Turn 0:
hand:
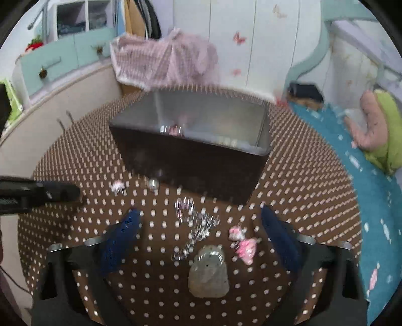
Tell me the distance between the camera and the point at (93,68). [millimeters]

approx. 677 mm

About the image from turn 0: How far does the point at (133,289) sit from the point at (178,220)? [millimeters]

approx. 76 mm

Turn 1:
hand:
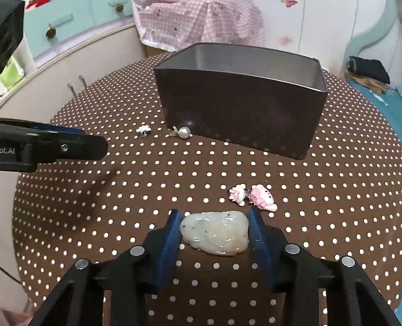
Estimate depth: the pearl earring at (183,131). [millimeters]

approx. 182 mm

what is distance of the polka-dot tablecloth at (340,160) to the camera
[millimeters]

approx. 148 mm

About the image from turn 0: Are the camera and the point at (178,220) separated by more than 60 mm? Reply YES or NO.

YES

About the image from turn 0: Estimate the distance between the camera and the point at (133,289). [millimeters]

approx. 87 mm

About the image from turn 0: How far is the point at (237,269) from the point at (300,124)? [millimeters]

approx. 288 mm

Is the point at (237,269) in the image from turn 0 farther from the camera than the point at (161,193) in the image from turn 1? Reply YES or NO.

NO

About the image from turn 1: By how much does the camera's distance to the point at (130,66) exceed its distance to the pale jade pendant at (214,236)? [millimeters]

approx. 269 mm

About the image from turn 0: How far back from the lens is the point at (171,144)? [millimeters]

approx. 115 mm

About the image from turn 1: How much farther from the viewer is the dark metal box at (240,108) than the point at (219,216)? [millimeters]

approx. 33 mm

